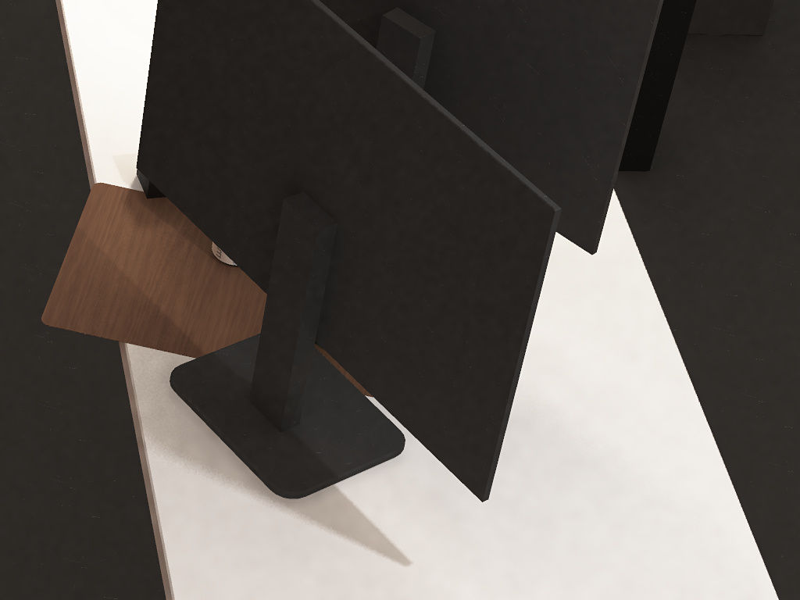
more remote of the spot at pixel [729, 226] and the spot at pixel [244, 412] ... The spot at pixel [729, 226]
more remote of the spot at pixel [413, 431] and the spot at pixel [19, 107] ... The spot at pixel [19, 107]
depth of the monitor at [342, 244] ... 2.78 m
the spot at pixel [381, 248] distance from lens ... 2.73 m
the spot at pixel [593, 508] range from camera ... 2.93 m
